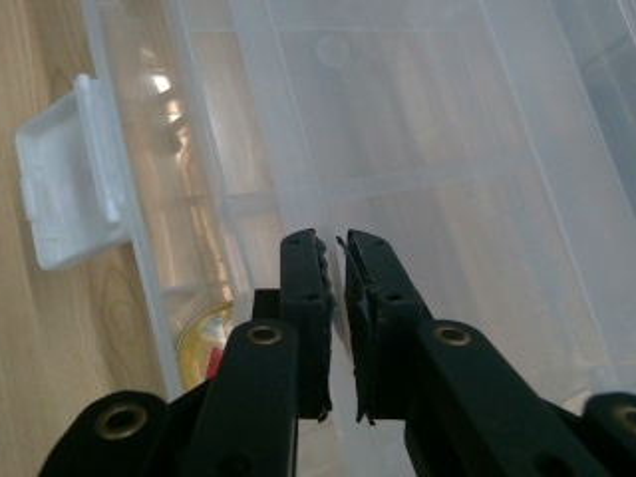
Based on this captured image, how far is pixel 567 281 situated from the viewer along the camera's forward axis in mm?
228

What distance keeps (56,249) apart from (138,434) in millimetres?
154

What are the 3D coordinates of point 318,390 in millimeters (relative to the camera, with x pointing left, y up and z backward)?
(0, -28, -81)

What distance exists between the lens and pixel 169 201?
10.29 inches

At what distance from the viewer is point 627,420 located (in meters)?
0.06

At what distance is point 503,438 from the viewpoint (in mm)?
52

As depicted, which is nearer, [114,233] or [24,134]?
[114,233]

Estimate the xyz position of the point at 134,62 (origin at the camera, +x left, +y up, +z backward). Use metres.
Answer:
(0.120, 0.115, -0.274)

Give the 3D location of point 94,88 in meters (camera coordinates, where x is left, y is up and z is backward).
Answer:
(0.088, 0.059, -0.164)

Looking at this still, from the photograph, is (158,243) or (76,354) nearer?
(76,354)

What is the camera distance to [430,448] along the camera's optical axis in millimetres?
68

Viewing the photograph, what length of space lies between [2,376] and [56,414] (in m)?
0.03

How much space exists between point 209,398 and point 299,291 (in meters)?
0.03

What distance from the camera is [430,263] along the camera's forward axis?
0.687ft

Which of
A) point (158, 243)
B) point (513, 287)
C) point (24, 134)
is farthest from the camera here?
point (158, 243)

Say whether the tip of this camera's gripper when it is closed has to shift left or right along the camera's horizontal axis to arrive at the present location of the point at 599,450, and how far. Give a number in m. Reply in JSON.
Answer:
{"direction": "right", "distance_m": 0.033}

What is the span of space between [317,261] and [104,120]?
4.64 inches

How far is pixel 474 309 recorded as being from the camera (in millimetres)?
211

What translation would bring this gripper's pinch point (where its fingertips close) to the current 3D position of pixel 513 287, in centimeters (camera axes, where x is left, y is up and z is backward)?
(-9.3, -1.7, -10.4)

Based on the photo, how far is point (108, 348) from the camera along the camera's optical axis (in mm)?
229

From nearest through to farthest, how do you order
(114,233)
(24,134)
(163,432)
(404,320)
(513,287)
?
(163,432) → (404,320) → (114,233) → (24,134) → (513,287)

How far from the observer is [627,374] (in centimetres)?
22.1

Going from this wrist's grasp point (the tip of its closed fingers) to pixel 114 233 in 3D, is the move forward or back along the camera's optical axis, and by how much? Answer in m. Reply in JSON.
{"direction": "forward", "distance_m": 0.048}

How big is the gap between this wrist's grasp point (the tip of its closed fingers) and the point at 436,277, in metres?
0.11

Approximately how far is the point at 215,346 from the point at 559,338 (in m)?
0.17

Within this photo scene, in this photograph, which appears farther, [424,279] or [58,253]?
[424,279]

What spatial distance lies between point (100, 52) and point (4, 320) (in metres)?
0.14
